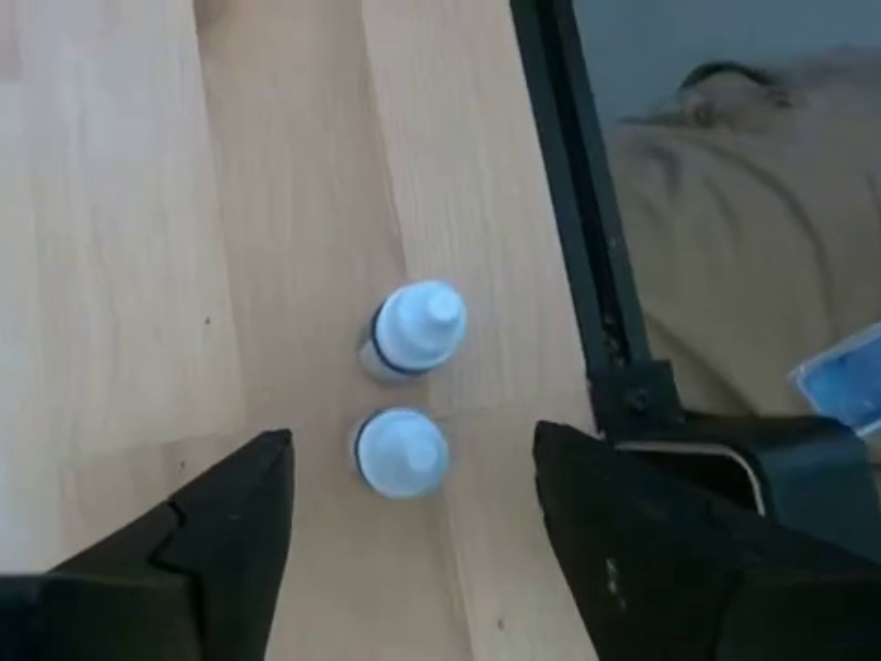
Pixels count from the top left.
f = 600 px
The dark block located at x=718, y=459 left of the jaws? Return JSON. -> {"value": false}
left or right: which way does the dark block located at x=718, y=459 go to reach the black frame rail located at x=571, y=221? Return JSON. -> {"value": "left"}
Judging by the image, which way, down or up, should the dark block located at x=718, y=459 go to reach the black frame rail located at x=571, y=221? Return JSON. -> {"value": "up"}
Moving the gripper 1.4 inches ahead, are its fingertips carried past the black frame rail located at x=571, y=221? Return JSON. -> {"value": false}
